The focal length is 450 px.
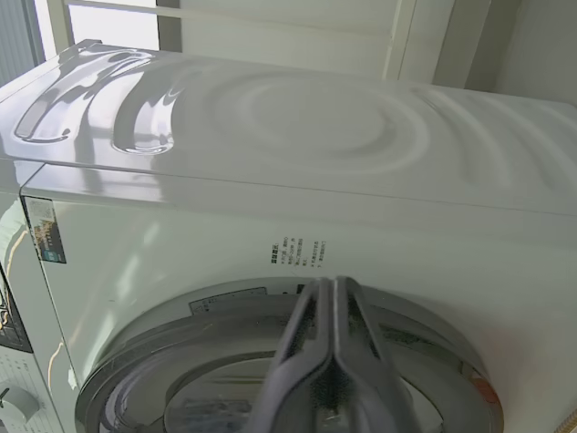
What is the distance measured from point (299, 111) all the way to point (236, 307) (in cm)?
32.4

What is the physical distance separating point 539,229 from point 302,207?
0.771 ft

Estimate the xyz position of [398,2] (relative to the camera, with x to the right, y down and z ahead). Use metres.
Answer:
(0.299, -0.579, 1.241)

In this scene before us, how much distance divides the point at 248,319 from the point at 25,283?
22.7cm

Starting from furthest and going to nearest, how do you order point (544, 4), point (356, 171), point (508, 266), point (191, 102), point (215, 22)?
1. point (215, 22)
2. point (544, 4)
3. point (191, 102)
4. point (356, 171)
5. point (508, 266)

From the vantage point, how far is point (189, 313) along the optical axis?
0.444 meters

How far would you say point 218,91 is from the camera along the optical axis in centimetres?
66.9

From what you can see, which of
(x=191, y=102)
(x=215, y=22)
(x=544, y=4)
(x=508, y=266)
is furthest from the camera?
(x=215, y=22)

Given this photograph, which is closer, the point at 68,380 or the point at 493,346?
the point at 493,346

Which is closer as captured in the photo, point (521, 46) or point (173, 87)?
point (173, 87)

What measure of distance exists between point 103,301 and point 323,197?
242mm

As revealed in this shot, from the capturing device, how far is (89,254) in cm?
42.2

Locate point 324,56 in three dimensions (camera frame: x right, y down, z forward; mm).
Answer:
(108, -469, 1360)

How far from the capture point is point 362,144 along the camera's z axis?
56.9 cm

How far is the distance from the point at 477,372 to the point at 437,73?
3.705 feet

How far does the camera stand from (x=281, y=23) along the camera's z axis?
4.299 ft

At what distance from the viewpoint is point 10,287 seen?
459mm

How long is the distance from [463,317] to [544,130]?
0.413 metres

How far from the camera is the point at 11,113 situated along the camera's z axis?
53.4 cm

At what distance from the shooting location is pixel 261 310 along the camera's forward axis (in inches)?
16.20

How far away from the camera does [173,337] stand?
0.410 meters

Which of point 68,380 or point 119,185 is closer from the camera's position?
point 119,185

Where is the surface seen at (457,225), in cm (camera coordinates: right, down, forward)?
(16.0, 0.9, 41.8)
